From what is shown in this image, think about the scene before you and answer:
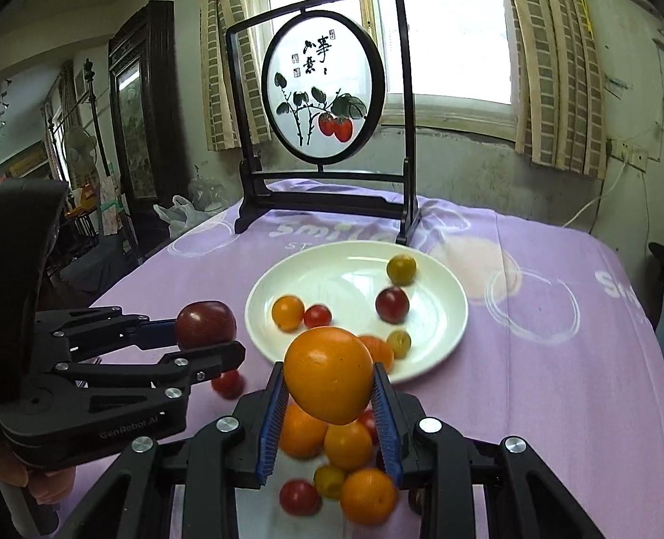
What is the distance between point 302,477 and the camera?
188 mm

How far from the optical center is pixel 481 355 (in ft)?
0.896

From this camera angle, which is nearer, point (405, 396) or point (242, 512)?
point (405, 396)

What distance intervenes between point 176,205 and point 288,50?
964 mm

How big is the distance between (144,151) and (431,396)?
1783 millimetres

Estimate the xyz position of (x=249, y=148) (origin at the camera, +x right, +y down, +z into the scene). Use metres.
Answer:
(-0.175, -0.264, 0.572)

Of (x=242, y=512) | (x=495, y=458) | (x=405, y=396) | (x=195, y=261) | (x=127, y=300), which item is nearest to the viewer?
(x=495, y=458)

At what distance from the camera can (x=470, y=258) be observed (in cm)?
41.4

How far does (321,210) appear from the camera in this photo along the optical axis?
0.576 meters

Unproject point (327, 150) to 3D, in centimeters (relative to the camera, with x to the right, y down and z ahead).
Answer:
(-0.7, -21.5, 49.2)

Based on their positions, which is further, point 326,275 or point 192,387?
point 326,275

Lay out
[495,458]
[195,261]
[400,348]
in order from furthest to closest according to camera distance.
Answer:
[195,261] > [400,348] > [495,458]

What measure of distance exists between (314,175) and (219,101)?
802mm

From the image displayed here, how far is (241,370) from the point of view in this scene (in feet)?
0.949

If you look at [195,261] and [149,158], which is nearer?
[195,261]

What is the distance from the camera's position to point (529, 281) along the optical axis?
35.1cm

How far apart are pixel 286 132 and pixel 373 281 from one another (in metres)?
0.367

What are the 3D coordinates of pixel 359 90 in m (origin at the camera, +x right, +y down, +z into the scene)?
(0.041, -0.275, 0.383)

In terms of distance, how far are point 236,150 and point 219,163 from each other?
15.4 cm

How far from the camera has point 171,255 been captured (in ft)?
1.702

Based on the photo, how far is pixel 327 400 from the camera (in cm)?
9.5

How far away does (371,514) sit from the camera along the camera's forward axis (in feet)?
0.455

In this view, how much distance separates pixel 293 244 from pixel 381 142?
2.497 ft
